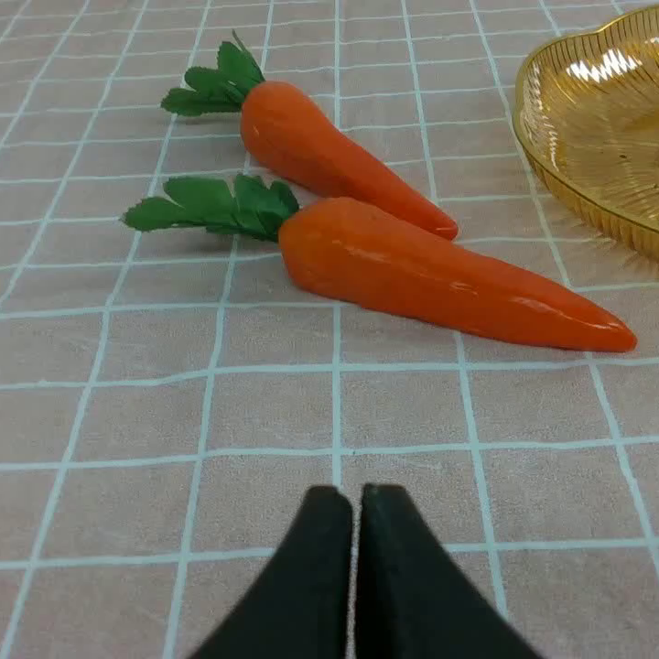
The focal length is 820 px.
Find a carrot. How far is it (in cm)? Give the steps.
Position in the image: (362, 259)
Edges: (164, 189), (634, 346)
Size in pixels = sqrt((634 - 164)**2 + (346 - 189)**2) = 496 px
Actual size ~ 20.7 cm
Depth = focal length * actual size / size in pixels = 820 * 20.7 / 496 = 34.2 cm
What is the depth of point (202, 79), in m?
0.471
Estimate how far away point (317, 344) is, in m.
0.329
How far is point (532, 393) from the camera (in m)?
0.304
